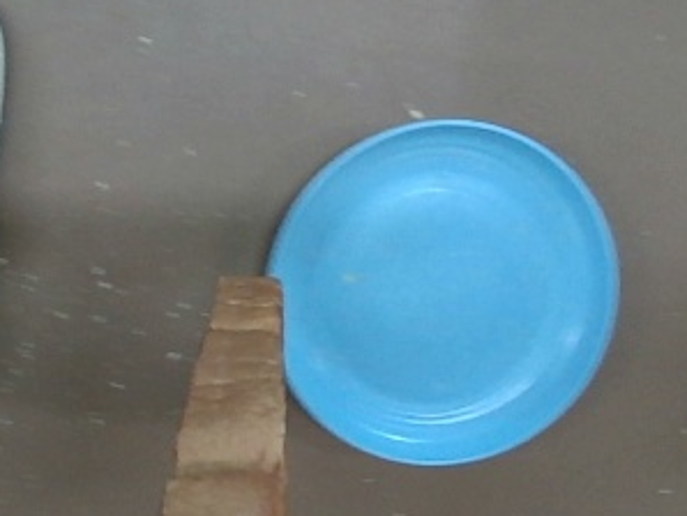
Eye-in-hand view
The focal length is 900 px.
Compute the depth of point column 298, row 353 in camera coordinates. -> 50 centimeters
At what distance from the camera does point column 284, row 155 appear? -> 50 centimeters
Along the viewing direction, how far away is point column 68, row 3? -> 46 centimeters
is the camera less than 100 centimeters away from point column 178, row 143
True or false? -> true
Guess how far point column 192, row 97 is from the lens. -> 48 centimeters
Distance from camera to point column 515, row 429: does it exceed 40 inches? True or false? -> false
